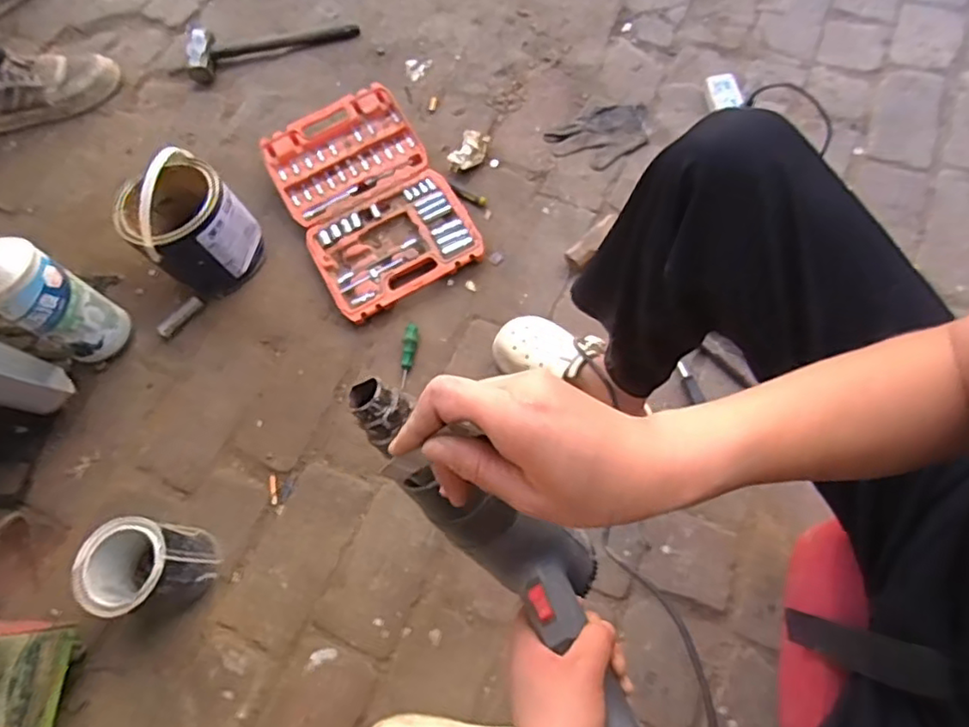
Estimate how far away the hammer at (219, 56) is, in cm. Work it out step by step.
Edges: (185, 41), (359, 37)
Real span parallel to the image plane ~ 34.3 cm
Span in pixels = sqrt((359 - 185)**2 + (41 - 37)**2) = 174 px
Focal length ~ 620 px
Depth = focal length * real span / span in pixels = 620 * 34.3 / 174 = 122.2 cm
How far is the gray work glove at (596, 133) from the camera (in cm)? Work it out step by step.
Edges: (557, 151), (647, 109)
Real span parallel to the image plane ~ 17.5 cm
Span in pixels = sqrt((647 - 557)**2 + (151 - 109)**2) = 99 px
Depth = focal length * real span / span in pixels = 620 * 17.5 / 99 = 109.6 cm
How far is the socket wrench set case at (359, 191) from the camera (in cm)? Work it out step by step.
Edges: (324, 107), (421, 290)
Real span parallel to the image plane ~ 34.8 cm
Span in pixels = sqrt((421 - 324)**2 + (290 - 107)**2) = 207 px
Depth = focal length * real span / span in pixels = 620 * 34.8 / 207 = 104.2 cm
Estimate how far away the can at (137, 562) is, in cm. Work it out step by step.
Edges: (70, 579), (220, 551)
Real span parallel to the image plane ~ 19.2 cm
Span in pixels = sqrt((220 - 70)**2 + (579 - 551)**2) = 153 px
Depth = focal length * real span / span in pixels = 620 * 19.2 / 153 = 77.8 cm
